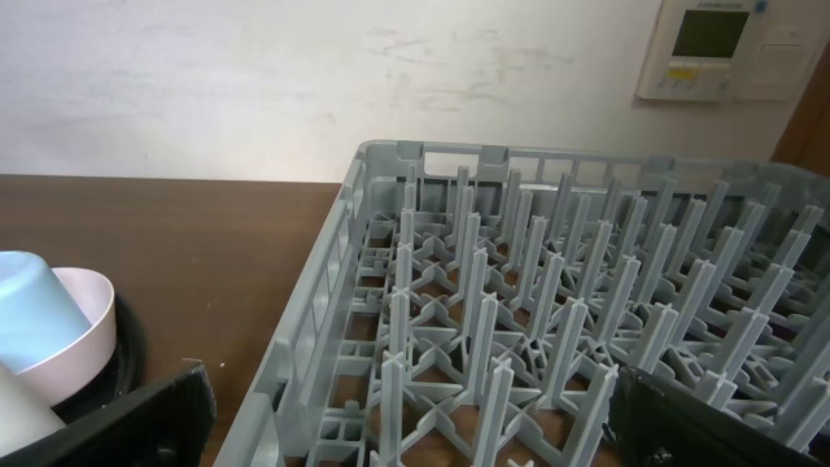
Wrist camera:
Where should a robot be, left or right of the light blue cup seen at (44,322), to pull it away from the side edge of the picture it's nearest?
right
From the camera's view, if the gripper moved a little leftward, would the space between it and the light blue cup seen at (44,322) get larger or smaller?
smaller
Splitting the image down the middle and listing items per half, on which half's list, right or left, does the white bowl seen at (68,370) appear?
left
